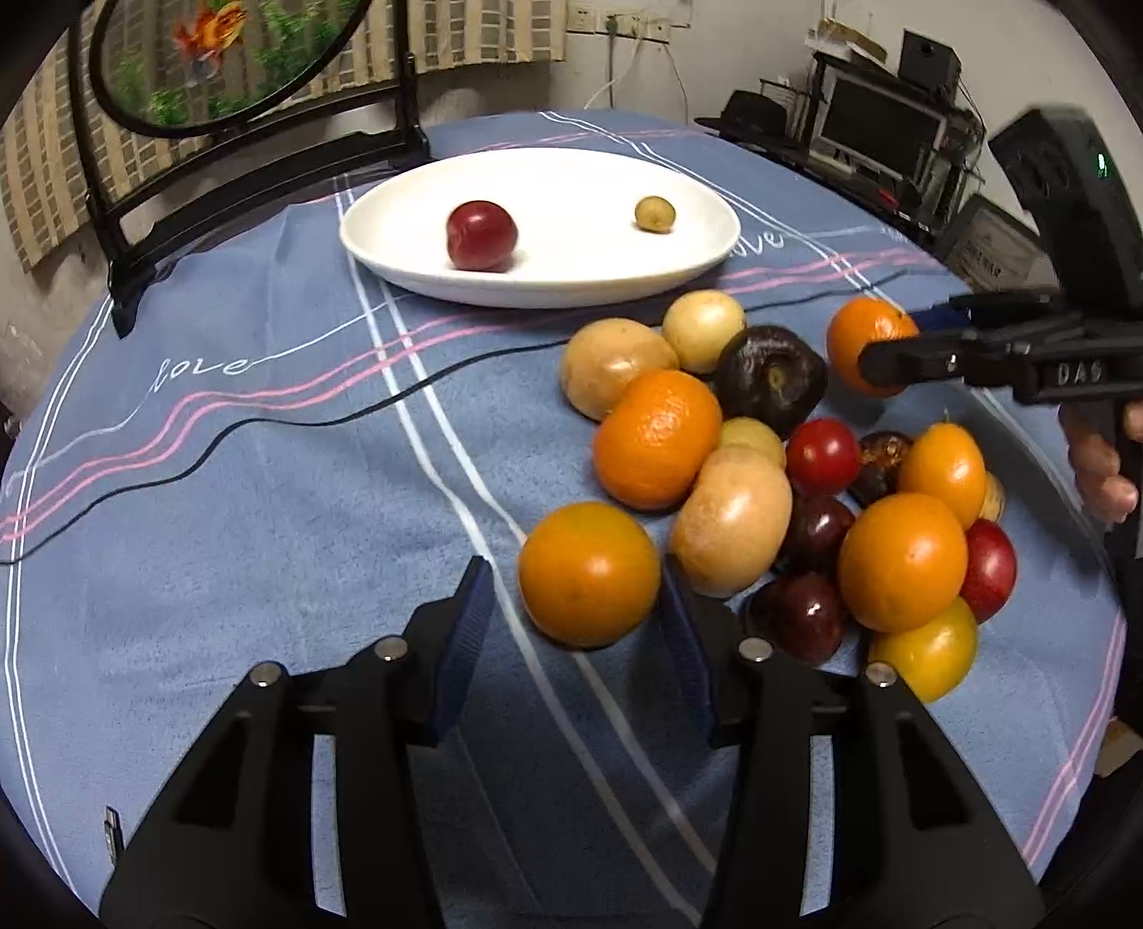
Viewed from the camera, which direction does the small yellow-green fruit located at (654,214) move if it trades places with the red fruit located at (480,235): right or left?
left
Suppose someone insists the small yellow-green fruit located at (654,214) is not farther from the camera than the smooth orange fruit located at (589,574). Are they wrong or right?
wrong
In the camera image, is it false that the small yellow-green fruit located at (654,214) isn't on the red fruit located at (480,235)'s right?
yes
